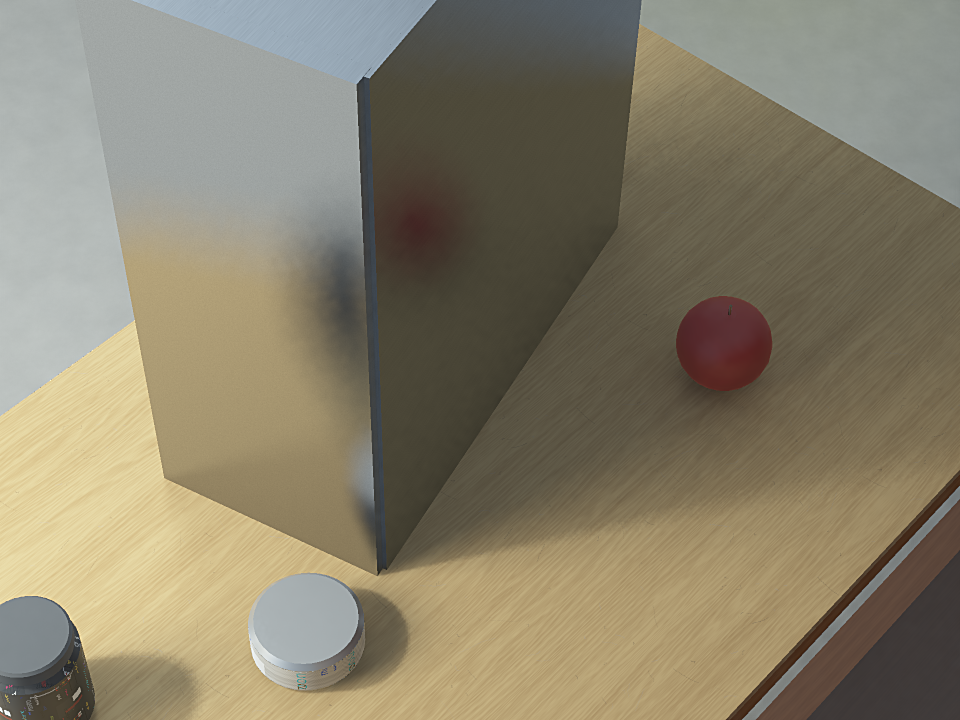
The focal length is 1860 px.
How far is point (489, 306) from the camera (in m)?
1.42
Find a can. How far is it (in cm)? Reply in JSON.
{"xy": [306, 631], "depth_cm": 135.5}
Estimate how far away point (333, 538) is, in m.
1.42
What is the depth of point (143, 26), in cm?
110.4
